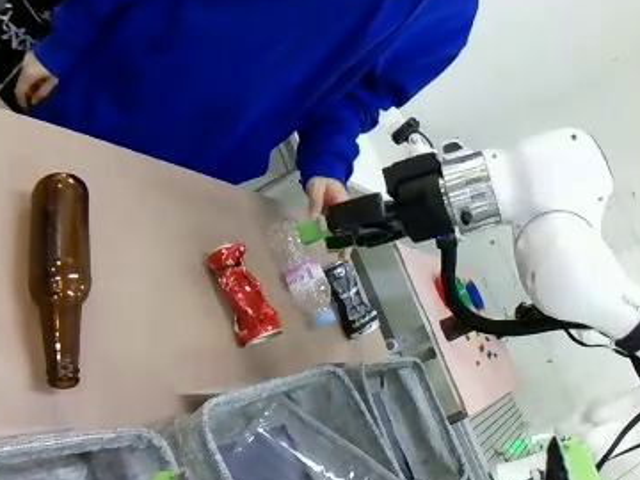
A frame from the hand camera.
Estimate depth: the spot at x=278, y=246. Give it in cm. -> The depth of the spot at x=278, y=246 is 100.7 centimetres.
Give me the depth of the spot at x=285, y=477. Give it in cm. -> Seen from the camera, the spot at x=285, y=477 lies at a depth of 70.3 centimetres.
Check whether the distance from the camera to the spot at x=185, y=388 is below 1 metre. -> Yes.
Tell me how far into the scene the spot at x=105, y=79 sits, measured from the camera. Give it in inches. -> The depth of the spot at x=105, y=79 is 32.9 inches.
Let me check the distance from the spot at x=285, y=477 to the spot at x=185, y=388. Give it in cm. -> From the spot at x=285, y=477 to the spot at x=185, y=388 it is 16.6 centimetres.
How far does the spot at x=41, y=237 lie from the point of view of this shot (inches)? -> Along the camera's viewing axis, the spot at x=41, y=237 is 20.5 inches out.
